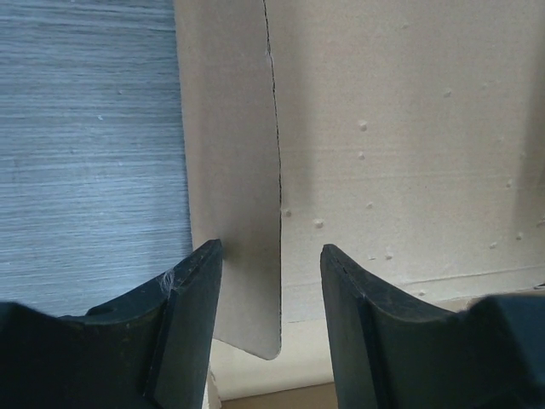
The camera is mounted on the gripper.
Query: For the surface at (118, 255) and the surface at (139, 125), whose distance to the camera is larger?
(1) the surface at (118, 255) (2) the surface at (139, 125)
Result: 1
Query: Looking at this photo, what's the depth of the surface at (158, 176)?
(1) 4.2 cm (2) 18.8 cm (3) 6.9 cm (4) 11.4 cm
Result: 2
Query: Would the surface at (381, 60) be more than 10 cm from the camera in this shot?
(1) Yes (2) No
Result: 1
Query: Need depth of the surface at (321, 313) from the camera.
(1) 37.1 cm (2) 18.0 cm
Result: 2
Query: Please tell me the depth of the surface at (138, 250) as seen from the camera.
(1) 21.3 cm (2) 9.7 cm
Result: 1
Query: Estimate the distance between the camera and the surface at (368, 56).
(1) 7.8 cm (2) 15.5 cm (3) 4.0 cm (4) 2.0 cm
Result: 2
